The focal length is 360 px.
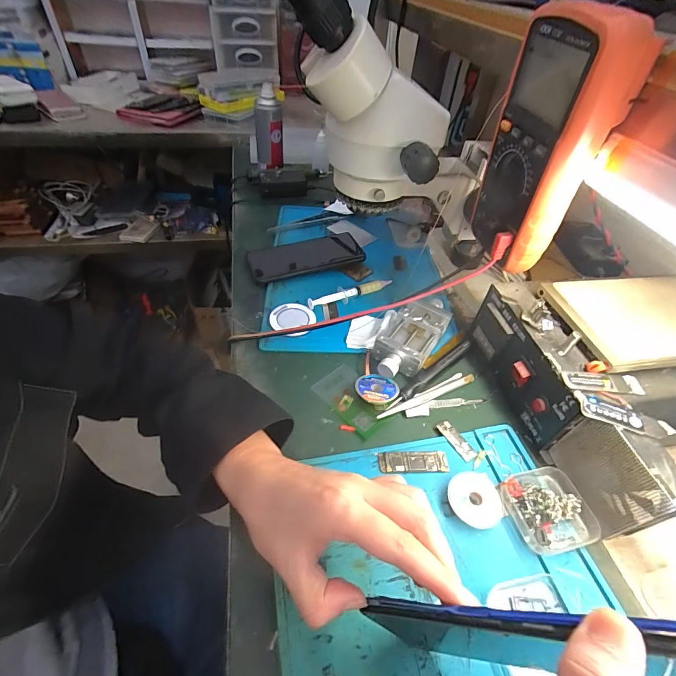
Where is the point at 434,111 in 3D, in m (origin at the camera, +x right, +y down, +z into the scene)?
(0.092, -0.217, 0.345)

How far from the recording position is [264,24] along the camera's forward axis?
40.07 inches

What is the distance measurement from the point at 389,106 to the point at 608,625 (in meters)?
0.379

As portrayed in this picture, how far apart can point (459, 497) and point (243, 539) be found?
7.20 inches

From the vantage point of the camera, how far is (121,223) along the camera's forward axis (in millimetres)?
997

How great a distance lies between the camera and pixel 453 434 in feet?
1.198

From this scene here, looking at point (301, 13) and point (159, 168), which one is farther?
point (159, 168)

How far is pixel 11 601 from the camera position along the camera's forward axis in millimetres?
241

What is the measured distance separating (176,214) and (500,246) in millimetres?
981

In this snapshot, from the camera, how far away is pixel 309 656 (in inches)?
9.48

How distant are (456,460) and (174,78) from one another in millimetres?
1200

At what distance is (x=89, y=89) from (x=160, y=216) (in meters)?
0.317

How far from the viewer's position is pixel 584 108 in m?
0.228

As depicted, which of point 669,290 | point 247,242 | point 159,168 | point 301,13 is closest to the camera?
point 301,13

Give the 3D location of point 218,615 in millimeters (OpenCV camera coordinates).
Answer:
(-138, 320, 417)

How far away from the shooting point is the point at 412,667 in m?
0.242

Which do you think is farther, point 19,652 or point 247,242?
point 247,242

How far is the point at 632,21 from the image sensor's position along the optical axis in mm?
206

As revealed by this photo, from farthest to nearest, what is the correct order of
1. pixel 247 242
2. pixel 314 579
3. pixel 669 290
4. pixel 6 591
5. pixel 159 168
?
pixel 159 168 → pixel 247 242 → pixel 669 290 → pixel 6 591 → pixel 314 579

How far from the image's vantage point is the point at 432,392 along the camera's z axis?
39.5cm

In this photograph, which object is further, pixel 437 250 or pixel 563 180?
pixel 437 250

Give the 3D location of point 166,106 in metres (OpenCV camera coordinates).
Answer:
(-0.406, -0.549, 0.853)

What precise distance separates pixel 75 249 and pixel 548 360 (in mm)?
1121
